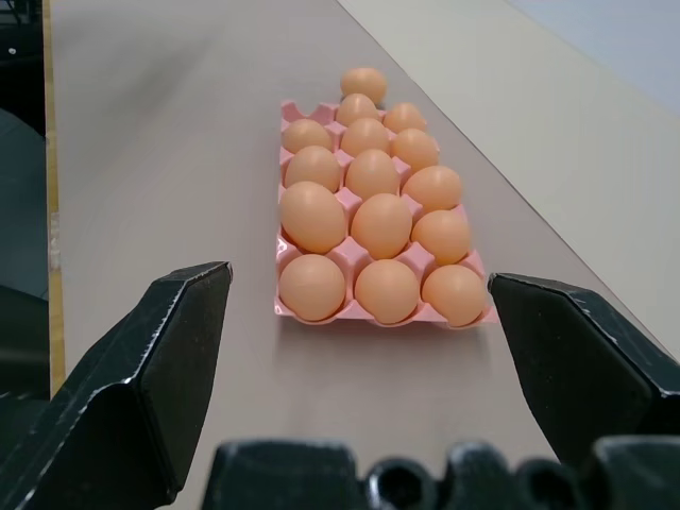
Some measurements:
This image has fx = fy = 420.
<question>Is the surface at x=318, y=262 located more distant from the camera compared to the surface at x=191, y=64? Return a boolean.</question>
<answer>false</answer>
<question>The surface at x=521, y=286 or the surface at x=185, y=57, farther from camera?</question>
<answer>the surface at x=185, y=57</answer>
<question>Let me know the depth of the surface at x=448, y=191.</question>
<answer>approximately 310 mm</answer>
<question>Between the surface at x=275, y=373 and the surface at x=209, y=310, what's closest to the camera?</question>
<answer>the surface at x=209, y=310</answer>
